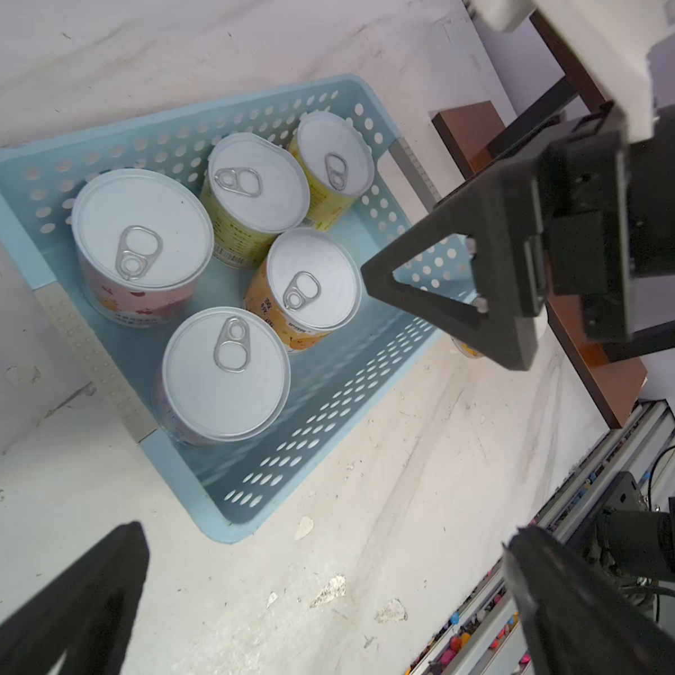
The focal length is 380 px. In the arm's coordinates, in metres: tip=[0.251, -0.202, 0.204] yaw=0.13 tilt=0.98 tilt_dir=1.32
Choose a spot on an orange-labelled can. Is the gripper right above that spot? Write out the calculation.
Orange-labelled can: at (313, 280)
Spot straight below the gripper: (228, 530)
Offset right in the picture: about 0.049 m
Offset up in the picture: about 0.150 m
Picture right, in the arm's axes = (cos(yaw), sin(yaw)) = (cos(0.13), sin(0.13)) = (0.992, 0.130)
Picture up, in the arm's axes = (-sin(yaw), cos(yaw)) = (-0.130, 0.992)
Move = offset right * picture right + offset up * picture up = 0.049 * (0.992, 0.130) + 0.150 * (-0.130, 0.992) = (0.029, 0.155) m
New position = tip + move = (0.251, -0.202) + (0.029, 0.155) = (0.280, -0.047) m
Length of the move = sqrt(0.029^2 + 0.155^2) = 0.158 m
Lined up (within 0.02 m)? 0.158 >= 0.02, so no
